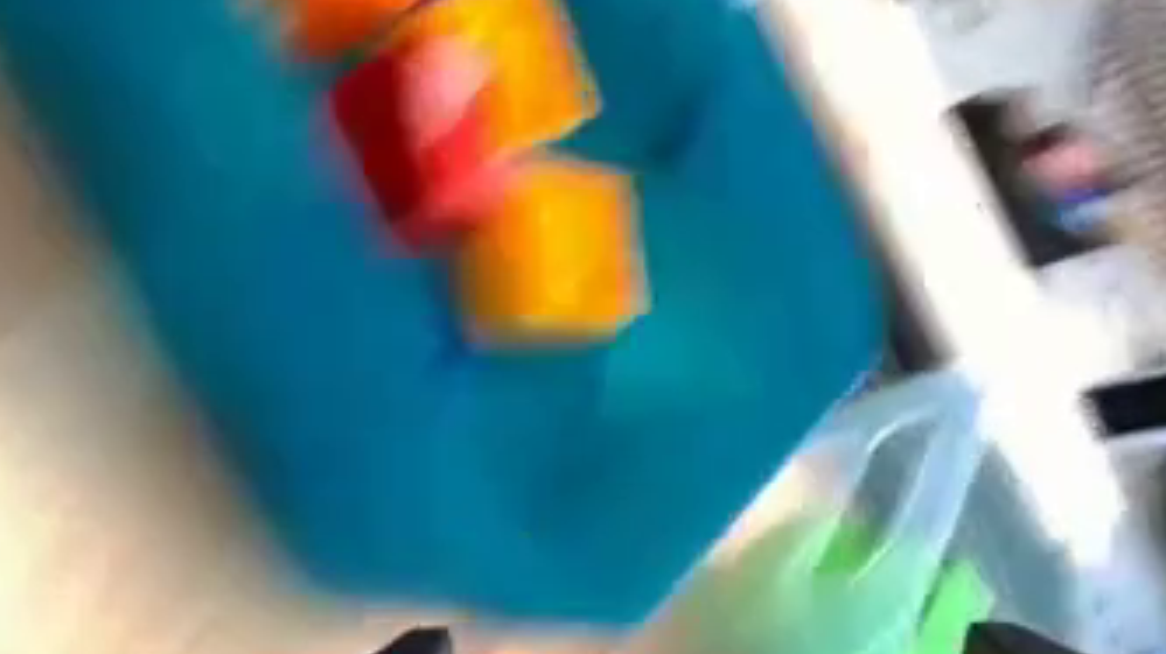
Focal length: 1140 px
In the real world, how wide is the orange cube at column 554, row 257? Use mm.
about 38 millimetres
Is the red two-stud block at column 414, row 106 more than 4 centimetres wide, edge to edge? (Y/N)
N
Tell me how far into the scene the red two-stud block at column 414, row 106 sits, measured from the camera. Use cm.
about 20.9 centimetres
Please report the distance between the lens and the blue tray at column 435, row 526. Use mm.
about 184 millimetres
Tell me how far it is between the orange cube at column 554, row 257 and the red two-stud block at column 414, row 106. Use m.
about 0.038 metres
